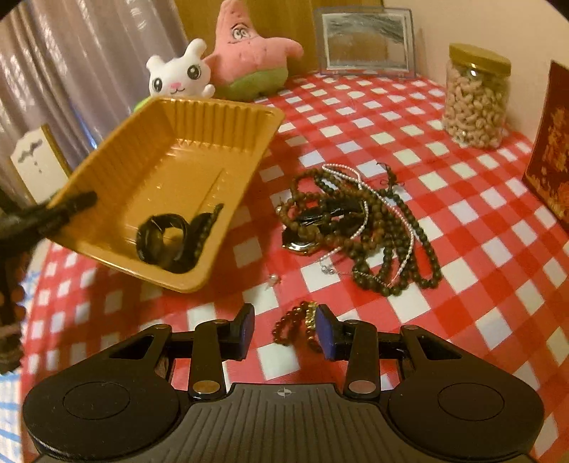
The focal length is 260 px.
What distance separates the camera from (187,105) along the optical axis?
339mm

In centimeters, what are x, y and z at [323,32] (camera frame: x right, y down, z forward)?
(9.0, -49.0, 46.2)

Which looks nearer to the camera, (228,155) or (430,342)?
(430,342)

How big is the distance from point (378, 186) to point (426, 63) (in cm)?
47.2

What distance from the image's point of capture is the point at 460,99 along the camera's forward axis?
0.265 metres

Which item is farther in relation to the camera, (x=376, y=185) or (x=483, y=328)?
(x=376, y=185)

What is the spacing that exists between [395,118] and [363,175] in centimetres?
17.0

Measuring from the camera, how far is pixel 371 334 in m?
0.083

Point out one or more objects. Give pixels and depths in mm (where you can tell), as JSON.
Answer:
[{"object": "black band", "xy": [158, 237]}, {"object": "dark bead bracelet", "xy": [203, 228]}, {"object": "yellow tray", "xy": [221, 110], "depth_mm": 337}, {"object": "gold charm", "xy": [295, 326], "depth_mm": 204}, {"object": "bench", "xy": [462, 271], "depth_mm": 196}]

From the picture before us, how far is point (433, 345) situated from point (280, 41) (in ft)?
2.012

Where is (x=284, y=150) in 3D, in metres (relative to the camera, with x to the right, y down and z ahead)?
(0.000, -0.137, 0.363)

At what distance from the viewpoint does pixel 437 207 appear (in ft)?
0.804

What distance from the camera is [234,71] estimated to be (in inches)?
17.36

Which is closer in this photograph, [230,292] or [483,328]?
[483,328]

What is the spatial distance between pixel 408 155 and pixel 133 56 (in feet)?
4.912

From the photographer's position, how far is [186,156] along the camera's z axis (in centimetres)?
35.9

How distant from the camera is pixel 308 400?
2.09 inches

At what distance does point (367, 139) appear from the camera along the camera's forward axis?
0.343m
